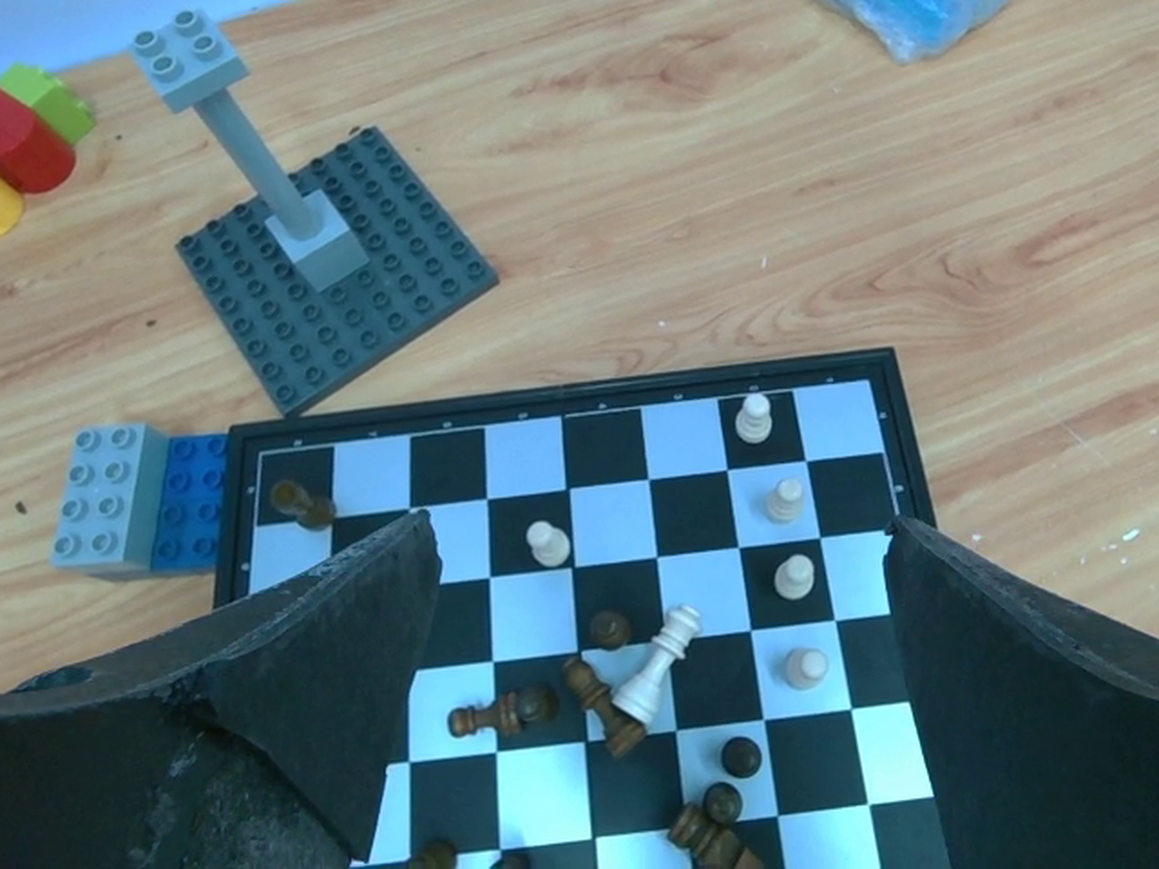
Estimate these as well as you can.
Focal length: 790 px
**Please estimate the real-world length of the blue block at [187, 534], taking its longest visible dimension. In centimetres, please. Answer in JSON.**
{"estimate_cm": 6.4}

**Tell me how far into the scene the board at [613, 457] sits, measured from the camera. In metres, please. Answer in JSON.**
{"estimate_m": 0.356}

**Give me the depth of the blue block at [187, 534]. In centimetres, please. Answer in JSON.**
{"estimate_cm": 35.3}

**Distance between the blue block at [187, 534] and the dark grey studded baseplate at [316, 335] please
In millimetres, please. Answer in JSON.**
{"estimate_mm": 113}

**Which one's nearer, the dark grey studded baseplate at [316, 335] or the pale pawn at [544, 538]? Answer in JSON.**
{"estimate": "pale pawn"}

